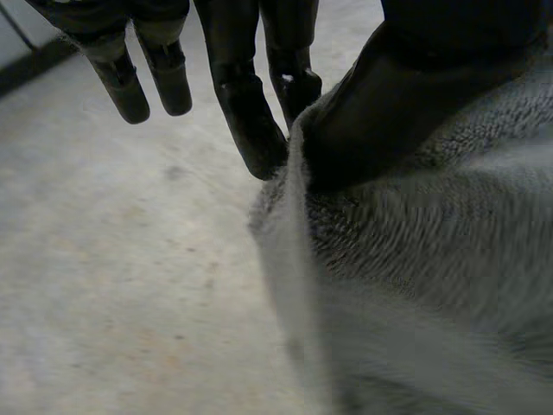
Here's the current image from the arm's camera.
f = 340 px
> Depth to point (77,142), please. Roughly is fine.
91 centimeters
> How far from the camera would you say point (46,169) is? Roughly is fine.
87 centimeters
> How far away from the viewer does point (248,253) sit? Roughly is fine.
66 centimeters
> What's the camera's distance to point (196,136)? Roughly is fine.
86 centimeters
> Report the point-to-point distance between point (46,169) and point (196,136). Roughly is fine.
40 centimeters
> Say the depth of point (199,322). Roughly is fine.
60 centimeters
> Find the distance between point (55,394) and the camera. Roughly is fine.
56 centimeters
